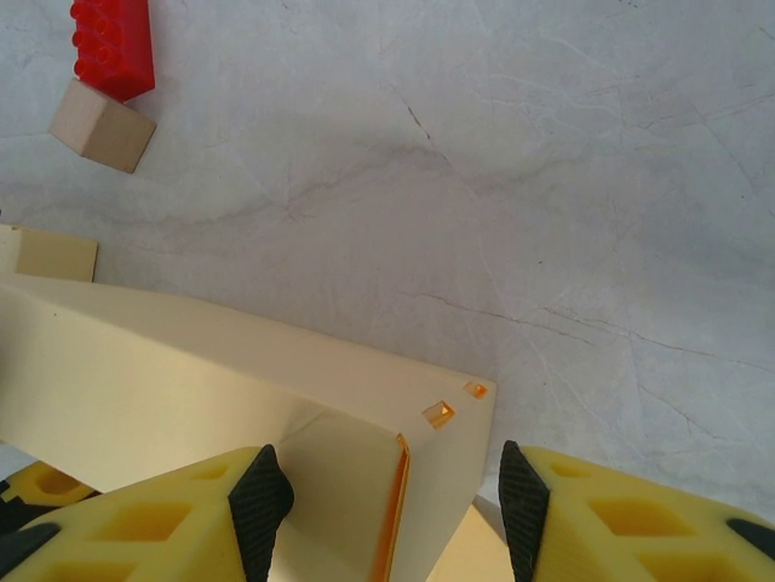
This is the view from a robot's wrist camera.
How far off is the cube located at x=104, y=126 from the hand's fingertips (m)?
0.221
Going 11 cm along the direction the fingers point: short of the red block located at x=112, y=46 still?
Yes
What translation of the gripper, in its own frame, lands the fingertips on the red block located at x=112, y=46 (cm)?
left by 13.8, up by 7.9, forward by 19.7
